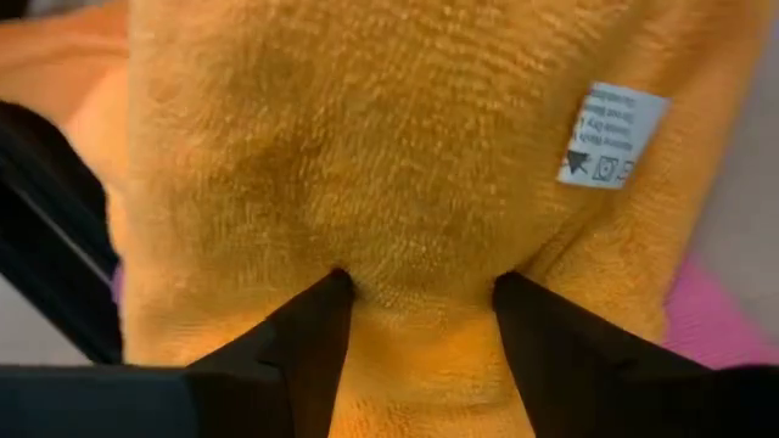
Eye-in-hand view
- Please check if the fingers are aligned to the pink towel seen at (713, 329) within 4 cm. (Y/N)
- N
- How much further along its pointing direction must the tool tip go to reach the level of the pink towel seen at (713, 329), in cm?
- 0.7 cm
